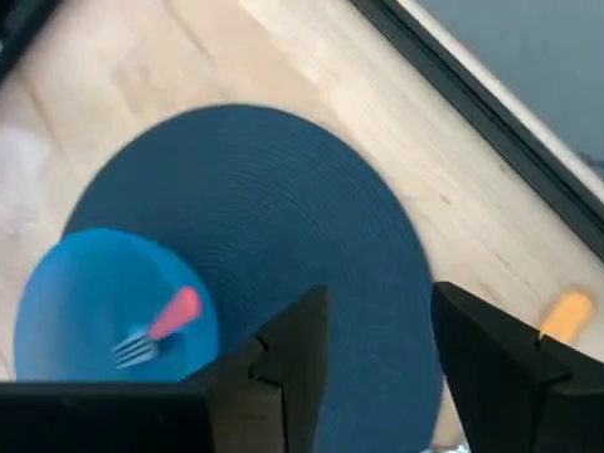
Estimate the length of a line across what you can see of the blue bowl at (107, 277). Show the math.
True size: about 15.3 cm
Opposite edges: (20, 305), (213, 305)
Apparent size = 213 - 20 = 193 px
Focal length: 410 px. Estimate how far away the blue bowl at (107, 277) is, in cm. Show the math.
Depth = focal length * true size / apparent size = 410 * 15.3 / 193 = 32.5 cm
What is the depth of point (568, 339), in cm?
24.2
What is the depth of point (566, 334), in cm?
24.3
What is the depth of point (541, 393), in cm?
5.8
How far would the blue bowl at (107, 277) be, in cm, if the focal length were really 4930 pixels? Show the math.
Depth = focal length * true size / apparent size = 4930 * 15.3 / 193 = 390.8 cm
